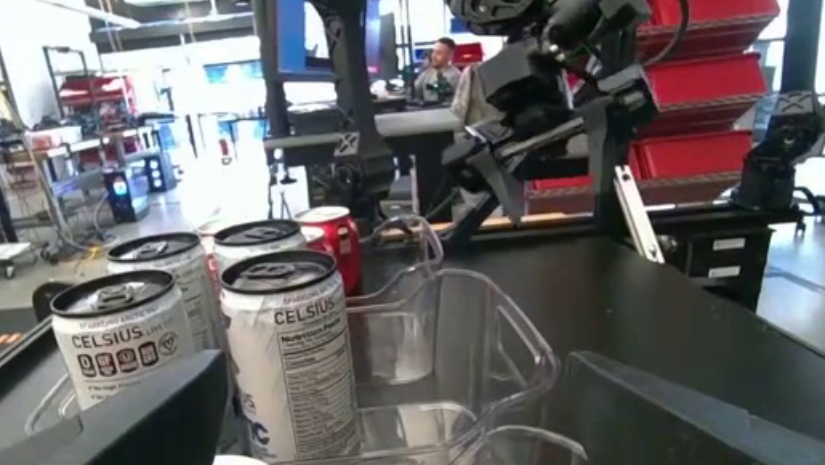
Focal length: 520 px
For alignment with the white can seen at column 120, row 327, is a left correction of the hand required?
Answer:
Yep.
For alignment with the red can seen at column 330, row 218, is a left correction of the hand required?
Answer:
Yep.
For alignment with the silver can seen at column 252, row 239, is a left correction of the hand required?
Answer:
Yep.
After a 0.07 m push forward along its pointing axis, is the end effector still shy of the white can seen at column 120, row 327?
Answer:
Yep.
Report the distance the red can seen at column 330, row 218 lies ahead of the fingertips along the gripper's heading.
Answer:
37.4 cm.
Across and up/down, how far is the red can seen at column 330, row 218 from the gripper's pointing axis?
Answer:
Left: 4.0 cm and down: 5.7 cm.
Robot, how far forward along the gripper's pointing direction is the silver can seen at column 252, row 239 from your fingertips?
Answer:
20.9 cm.
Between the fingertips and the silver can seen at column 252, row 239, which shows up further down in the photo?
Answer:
The fingertips.
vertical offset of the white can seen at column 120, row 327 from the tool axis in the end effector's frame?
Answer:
Down: 4.3 cm.
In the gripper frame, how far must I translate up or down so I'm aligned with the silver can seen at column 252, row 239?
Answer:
Down: 3.0 cm.
